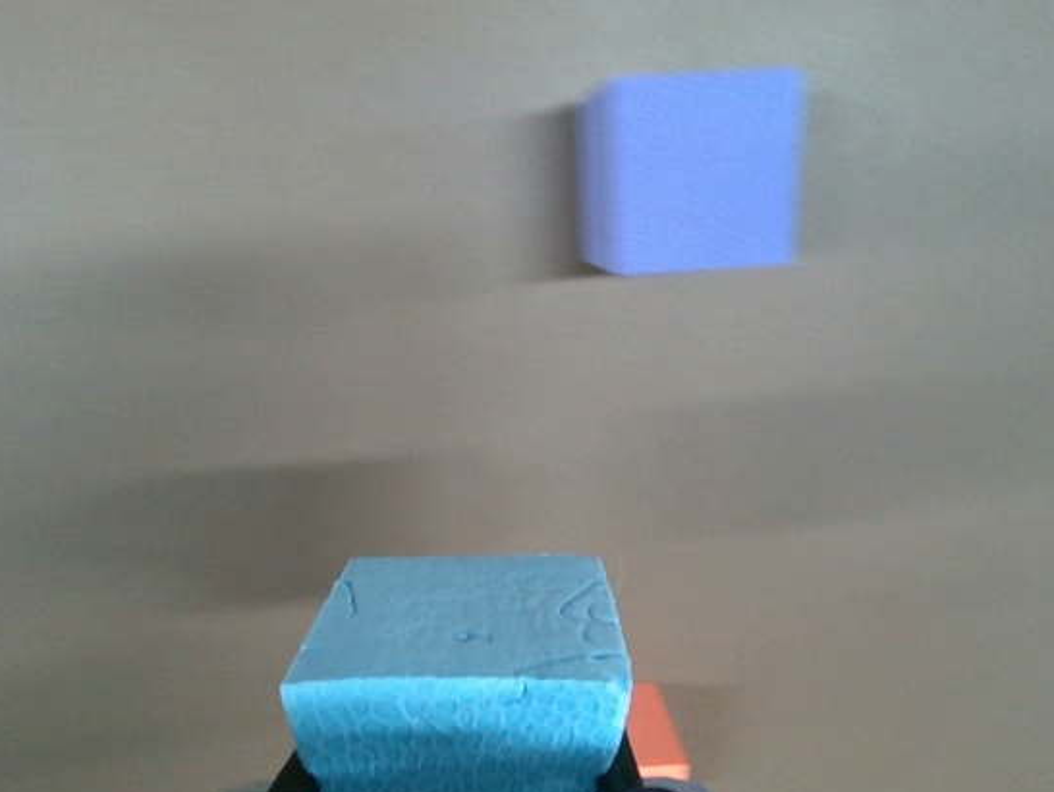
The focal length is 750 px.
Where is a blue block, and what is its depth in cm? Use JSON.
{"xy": [688, 155], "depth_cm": 22.8}
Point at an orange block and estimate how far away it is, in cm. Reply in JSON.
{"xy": [657, 744], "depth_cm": 34.1}
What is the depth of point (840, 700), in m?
0.390
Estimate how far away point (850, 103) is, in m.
0.286
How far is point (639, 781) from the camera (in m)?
0.126
